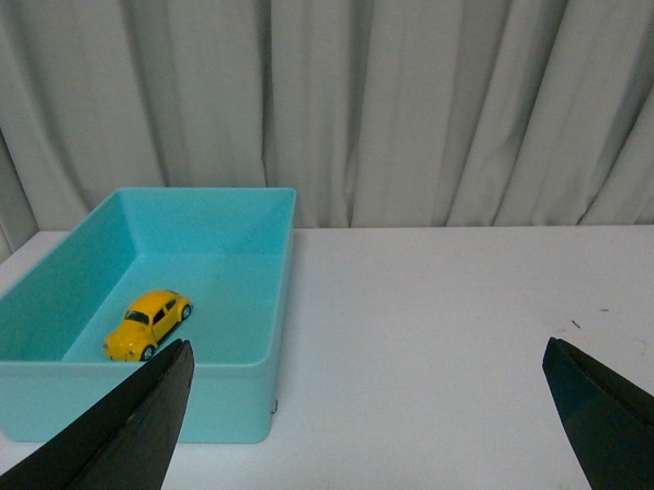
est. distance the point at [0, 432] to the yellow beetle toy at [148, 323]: 0.15 metres
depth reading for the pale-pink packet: not in this picture
